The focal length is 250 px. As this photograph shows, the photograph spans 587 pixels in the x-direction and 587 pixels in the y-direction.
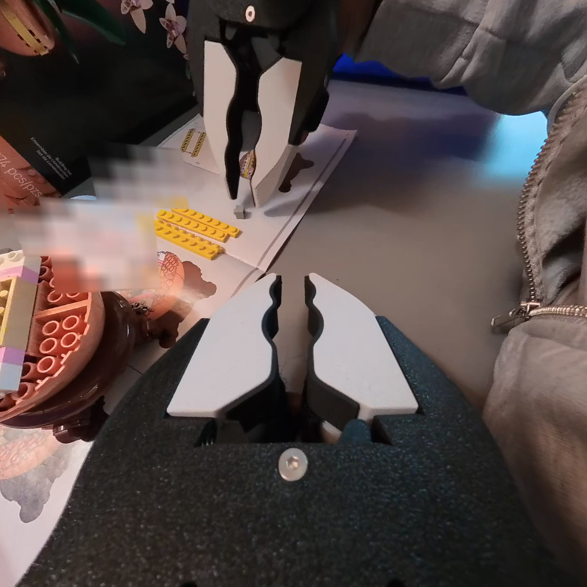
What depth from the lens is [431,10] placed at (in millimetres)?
162

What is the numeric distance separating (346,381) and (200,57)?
0.685ft

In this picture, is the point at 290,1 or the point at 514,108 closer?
the point at 290,1

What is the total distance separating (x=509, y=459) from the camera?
113mm

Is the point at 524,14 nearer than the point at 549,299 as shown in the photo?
No

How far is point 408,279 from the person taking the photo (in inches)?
7.19

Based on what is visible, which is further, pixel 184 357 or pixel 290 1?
pixel 290 1

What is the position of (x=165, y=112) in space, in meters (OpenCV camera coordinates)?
(-0.138, -0.194, 0.266)

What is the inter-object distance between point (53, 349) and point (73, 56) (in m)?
0.230

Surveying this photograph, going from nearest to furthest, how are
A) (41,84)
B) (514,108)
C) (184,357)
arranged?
1. (184,357)
2. (41,84)
3. (514,108)

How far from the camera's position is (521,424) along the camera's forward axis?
0.106 meters

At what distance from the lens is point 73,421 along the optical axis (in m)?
0.127

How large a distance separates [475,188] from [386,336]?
8.89 inches

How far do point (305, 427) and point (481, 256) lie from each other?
18.3 centimetres

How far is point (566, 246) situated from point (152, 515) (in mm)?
169

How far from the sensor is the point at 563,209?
4.11 inches

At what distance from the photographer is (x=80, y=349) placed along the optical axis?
4.19 inches

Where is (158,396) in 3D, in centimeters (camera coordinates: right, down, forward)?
(-3.7, 2.8, 6.7)

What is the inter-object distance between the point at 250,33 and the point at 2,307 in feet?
0.640

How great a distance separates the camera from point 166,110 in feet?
0.872

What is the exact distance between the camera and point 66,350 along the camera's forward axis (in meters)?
0.106

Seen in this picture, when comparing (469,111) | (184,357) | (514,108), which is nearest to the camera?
(184,357)

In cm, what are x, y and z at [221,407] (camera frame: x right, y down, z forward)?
(-1.9, 3.0, 6.4)
